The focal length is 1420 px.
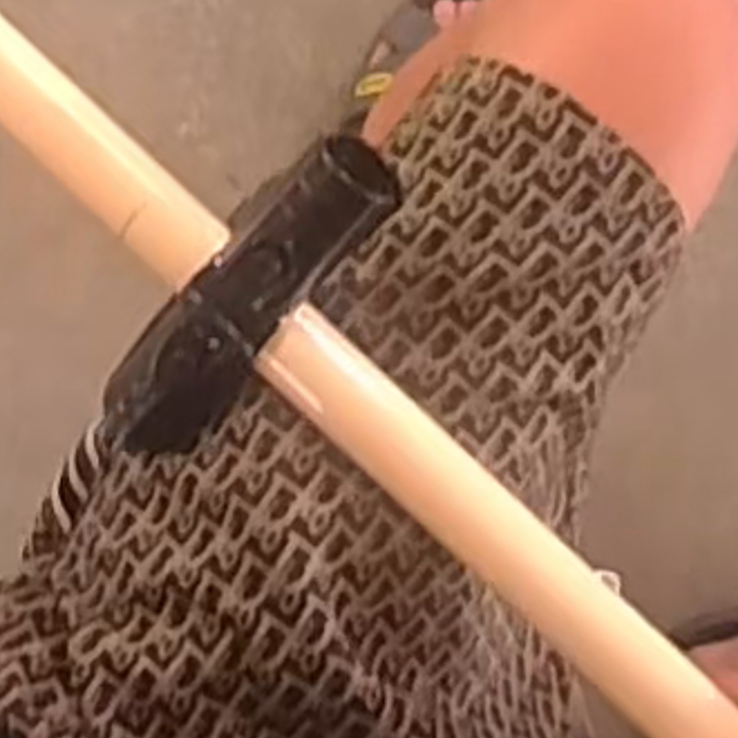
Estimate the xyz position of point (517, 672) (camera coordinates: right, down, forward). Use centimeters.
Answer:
(5.7, 11.8, 56.9)

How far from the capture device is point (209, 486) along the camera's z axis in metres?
0.475

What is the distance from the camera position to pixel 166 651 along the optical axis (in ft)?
1.556

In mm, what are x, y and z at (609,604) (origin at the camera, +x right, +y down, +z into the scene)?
(76, 75, 468)

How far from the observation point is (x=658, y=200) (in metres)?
0.484

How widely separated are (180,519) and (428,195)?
13.9cm

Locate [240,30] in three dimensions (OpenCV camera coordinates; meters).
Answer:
(-0.088, -0.234, 0.964)

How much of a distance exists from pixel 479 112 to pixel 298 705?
0.207 m

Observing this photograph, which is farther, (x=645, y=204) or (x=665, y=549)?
(x=665, y=549)

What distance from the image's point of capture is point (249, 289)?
44.9 centimetres

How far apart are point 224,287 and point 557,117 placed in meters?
0.126

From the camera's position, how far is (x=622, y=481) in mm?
995

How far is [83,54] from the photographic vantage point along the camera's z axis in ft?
3.129

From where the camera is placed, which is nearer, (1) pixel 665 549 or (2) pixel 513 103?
(2) pixel 513 103

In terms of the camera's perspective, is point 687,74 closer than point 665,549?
Yes

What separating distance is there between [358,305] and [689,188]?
4.94 inches

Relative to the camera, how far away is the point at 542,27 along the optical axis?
1.652ft

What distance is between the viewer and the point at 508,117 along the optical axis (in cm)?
47.9

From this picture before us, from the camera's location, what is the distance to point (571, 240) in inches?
18.76

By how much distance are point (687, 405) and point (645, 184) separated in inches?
21.23

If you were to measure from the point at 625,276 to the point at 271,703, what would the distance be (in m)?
0.186
